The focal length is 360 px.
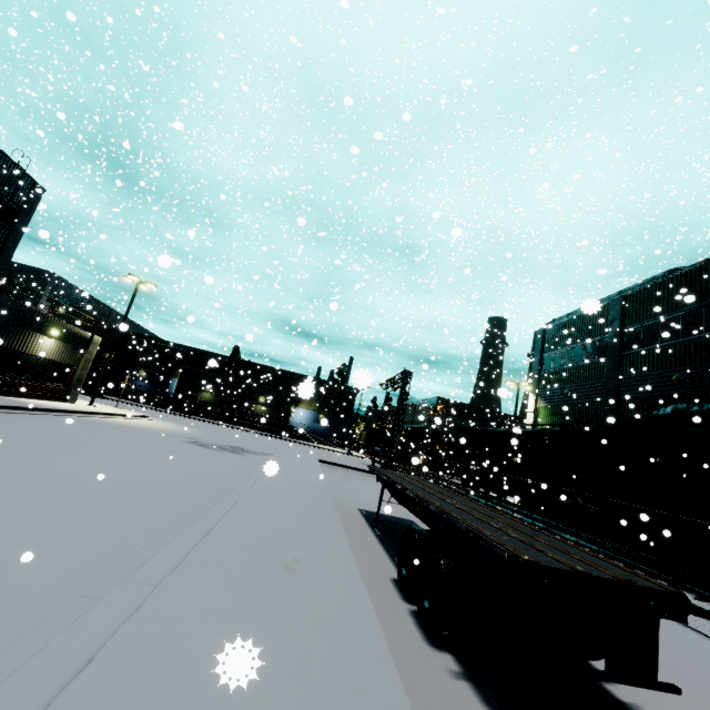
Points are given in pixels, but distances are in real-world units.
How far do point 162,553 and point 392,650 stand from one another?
10.5ft

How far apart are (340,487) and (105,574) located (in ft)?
46.4

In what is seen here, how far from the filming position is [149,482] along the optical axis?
30.3 feet

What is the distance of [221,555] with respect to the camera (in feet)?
16.5

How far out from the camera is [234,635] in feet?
10.8

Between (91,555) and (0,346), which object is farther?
(0,346)

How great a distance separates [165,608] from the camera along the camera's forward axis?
136 inches

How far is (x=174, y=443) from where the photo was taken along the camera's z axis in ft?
59.5

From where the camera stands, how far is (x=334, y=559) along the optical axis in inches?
234

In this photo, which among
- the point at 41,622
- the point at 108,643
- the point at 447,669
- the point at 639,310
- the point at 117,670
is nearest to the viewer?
the point at 117,670

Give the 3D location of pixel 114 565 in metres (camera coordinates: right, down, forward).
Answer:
(-3.11, 2.72, 4.60)

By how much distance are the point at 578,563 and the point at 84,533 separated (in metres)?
6.97

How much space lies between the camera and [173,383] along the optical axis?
5916 centimetres

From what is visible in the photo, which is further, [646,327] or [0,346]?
[646,327]

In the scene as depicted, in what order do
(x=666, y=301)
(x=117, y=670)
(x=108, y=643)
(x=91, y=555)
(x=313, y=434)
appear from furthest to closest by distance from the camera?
(x=313, y=434) → (x=666, y=301) → (x=91, y=555) → (x=108, y=643) → (x=117, y=670)

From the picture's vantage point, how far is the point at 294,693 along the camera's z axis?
2.75 meters

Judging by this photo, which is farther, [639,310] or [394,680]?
[639,310]

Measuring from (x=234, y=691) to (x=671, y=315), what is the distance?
2571cm

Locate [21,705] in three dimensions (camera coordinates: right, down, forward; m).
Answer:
(-1.98, 2.08, 2.11)

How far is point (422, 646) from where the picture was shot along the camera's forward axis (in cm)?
481

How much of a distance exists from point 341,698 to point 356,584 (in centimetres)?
237

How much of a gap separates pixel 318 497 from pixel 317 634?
25.3ft

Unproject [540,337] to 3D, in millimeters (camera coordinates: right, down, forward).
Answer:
(16292, -1508, 31125)
